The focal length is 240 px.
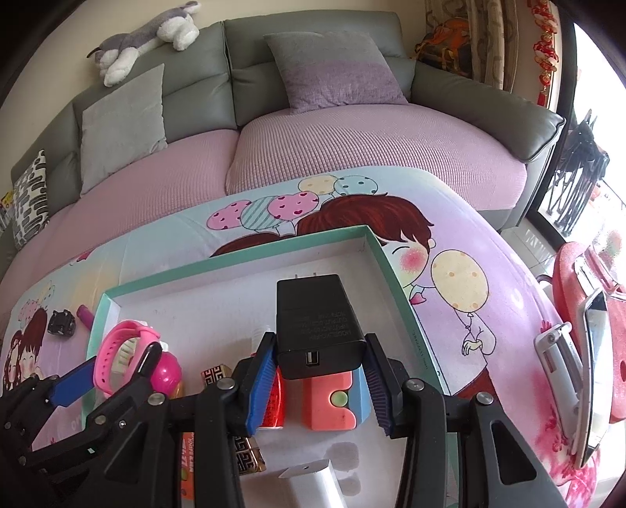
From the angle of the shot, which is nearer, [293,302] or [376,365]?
[376,365]

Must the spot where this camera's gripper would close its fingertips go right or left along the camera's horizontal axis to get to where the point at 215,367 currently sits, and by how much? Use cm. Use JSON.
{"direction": "left", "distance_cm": 7.3}

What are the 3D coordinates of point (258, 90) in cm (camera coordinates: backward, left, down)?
(-63.3, 20.4, -64.4)

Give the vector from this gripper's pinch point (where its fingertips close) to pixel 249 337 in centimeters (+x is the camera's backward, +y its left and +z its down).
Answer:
(-5.2, 5.5, 1.2)

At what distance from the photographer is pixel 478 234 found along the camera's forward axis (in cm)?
22.6

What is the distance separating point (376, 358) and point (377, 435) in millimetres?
79

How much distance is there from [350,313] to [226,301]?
129mm

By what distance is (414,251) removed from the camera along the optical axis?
214mm

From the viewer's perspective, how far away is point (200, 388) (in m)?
0.156

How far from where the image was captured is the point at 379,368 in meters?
0.088

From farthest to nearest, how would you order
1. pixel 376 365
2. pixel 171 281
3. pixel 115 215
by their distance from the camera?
pixel 115 215, pixel 171 281, pixel 376 365

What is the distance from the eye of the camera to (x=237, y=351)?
0.174m

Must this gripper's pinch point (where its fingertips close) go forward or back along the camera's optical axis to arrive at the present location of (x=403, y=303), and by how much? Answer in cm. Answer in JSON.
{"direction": "forward", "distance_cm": 3.3}

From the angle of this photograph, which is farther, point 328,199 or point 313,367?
point 328,199

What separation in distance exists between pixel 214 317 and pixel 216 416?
14.6cm

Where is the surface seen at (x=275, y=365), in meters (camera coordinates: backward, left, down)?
(-0.111, 0.021, 0.044)

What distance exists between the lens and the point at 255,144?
467mm

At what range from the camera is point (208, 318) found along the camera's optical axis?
19.3 centimetres

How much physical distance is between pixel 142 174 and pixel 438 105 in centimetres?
97.7

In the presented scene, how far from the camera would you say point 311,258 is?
217 millimetres

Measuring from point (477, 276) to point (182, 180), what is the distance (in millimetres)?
516

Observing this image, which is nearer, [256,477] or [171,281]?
[256,477]

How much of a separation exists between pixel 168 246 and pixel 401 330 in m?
0.281

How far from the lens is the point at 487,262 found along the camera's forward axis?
0.649 ft

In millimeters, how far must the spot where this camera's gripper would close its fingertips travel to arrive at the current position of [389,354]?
64

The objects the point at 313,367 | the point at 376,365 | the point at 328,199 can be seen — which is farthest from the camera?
the point at 328,199

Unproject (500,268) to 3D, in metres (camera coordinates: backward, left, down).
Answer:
(-0.193, -0.186, -0.008)
